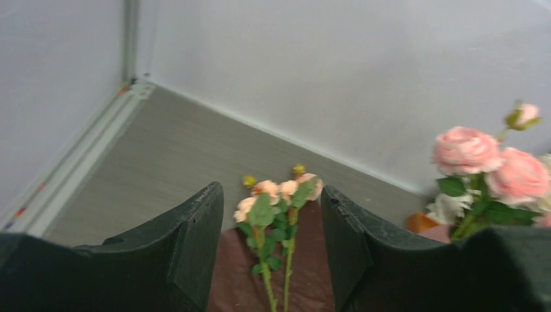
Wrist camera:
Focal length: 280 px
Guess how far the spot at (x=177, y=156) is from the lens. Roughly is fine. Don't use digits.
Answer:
sixty-eight centimetres
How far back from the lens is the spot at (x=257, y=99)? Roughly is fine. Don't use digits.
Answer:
eighty centimetres
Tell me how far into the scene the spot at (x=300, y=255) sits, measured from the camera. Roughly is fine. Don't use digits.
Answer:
sixty-six centimetres
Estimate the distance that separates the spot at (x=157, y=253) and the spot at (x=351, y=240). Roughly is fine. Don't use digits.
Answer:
six centimetres
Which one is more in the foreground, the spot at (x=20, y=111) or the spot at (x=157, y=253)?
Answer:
the spot at (x=157, y=253)
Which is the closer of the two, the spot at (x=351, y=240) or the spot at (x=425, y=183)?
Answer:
the spot at (x=351, y=240)
